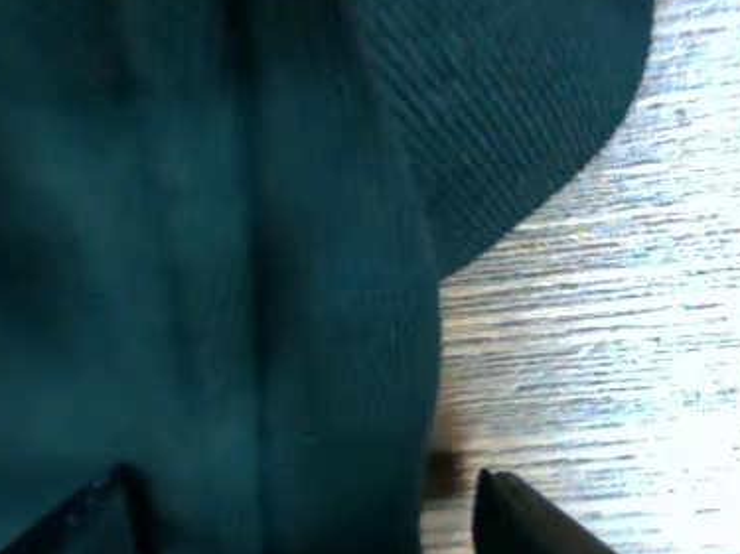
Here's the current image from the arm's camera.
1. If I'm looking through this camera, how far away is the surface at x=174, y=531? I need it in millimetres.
107 millimeters.
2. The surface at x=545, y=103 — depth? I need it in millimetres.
88 millimeters.
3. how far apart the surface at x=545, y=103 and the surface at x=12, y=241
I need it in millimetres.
82 millimeters.
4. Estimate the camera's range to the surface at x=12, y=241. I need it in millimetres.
96 millimeters.
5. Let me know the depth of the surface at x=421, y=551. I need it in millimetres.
108 millimeters.
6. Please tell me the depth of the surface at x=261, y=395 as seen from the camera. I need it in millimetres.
98 millimeters.
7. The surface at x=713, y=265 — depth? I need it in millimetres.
99 millimeters.
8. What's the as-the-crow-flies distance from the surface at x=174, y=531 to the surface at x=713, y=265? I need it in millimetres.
96 millimeters.
